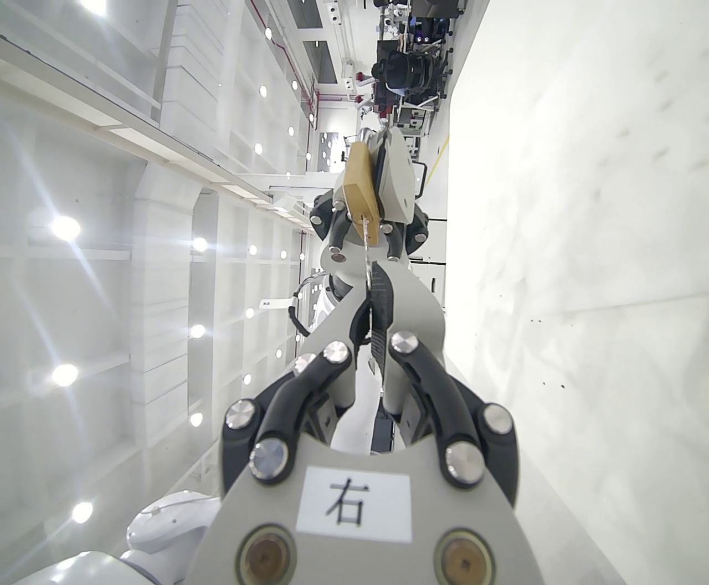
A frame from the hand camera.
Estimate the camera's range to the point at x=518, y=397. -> about 28.5 cm
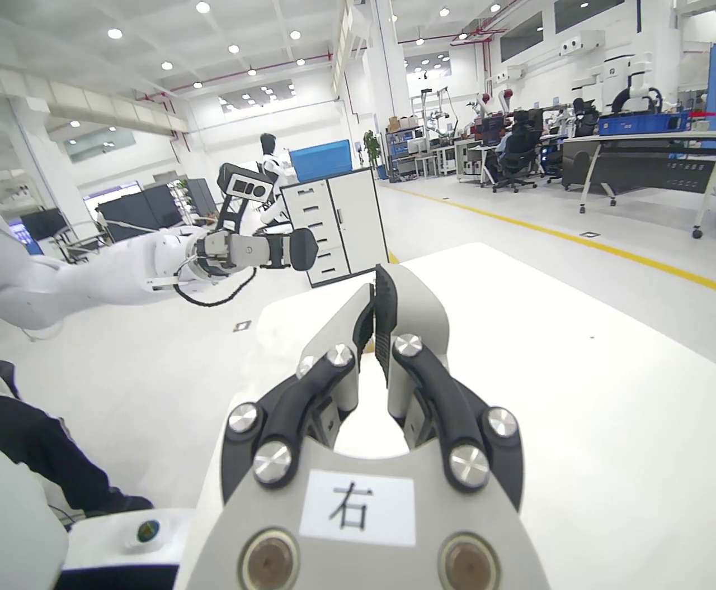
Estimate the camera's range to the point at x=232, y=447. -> about 6.1 cm
